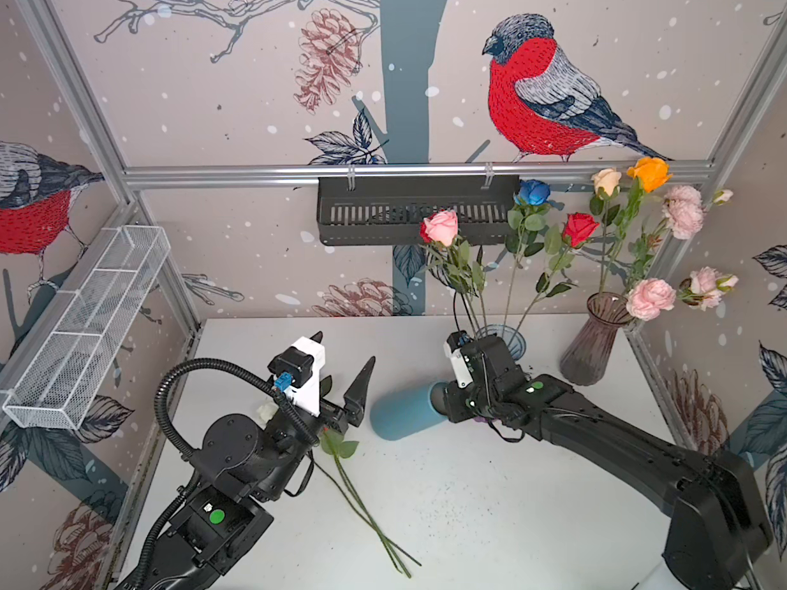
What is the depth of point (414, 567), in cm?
83.8
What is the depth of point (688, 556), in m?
0.472
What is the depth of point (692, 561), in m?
0.471
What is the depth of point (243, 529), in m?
0.487
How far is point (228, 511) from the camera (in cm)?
49.5
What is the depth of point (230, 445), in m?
0.451
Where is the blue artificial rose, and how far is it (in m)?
(525, 240), 0.871 m
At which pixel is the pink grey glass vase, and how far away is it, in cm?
(585, 359), 107.1 cm
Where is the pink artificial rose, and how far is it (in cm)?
(452, 262), 84.5 cm
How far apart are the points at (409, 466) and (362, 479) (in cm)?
10.1
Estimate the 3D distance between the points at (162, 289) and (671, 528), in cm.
115.6
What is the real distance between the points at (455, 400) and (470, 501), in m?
0.260
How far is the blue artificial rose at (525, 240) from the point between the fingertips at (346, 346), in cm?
46.0
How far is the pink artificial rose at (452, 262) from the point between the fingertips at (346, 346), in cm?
33.7
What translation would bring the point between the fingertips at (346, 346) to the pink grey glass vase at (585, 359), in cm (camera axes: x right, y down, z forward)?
50.8, 1.6, 46.9
